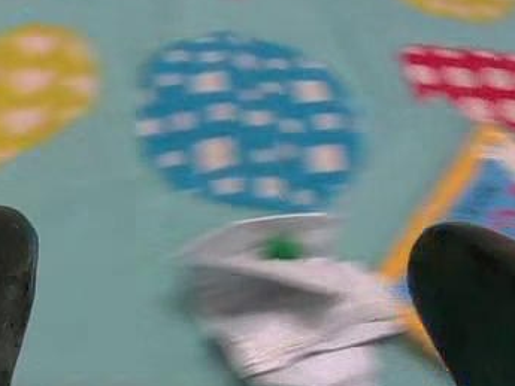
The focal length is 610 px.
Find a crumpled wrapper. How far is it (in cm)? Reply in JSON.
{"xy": [291, 307], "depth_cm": 25.5}
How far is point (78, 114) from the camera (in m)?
0.334
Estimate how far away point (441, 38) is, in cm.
42.3
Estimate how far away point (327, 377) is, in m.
0.248
